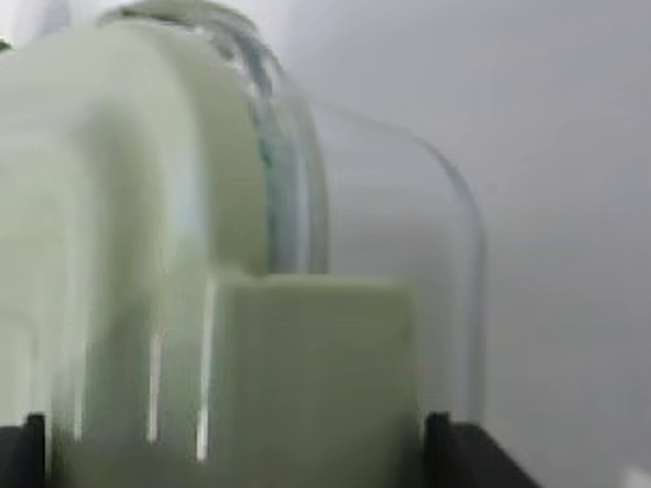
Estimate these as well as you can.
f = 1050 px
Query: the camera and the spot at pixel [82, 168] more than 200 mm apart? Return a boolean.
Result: false
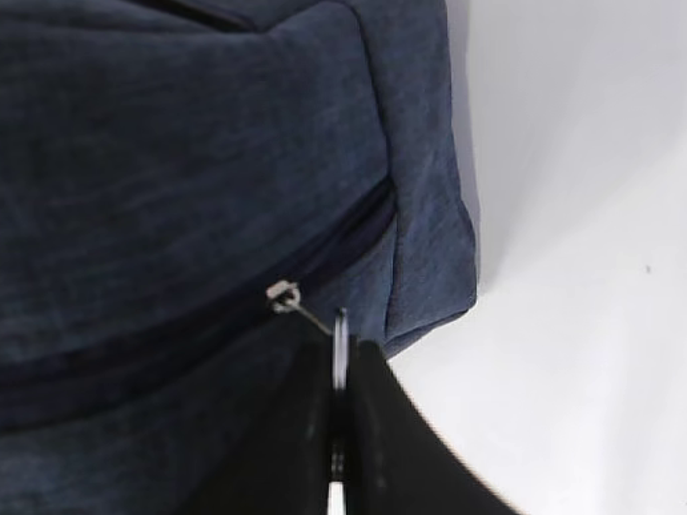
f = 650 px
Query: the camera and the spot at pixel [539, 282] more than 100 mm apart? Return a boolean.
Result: true
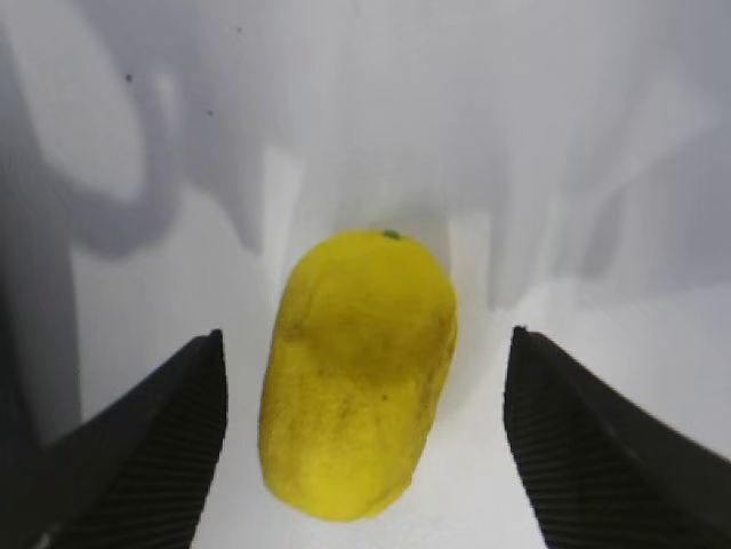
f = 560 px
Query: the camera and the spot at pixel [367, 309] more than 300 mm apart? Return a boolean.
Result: false
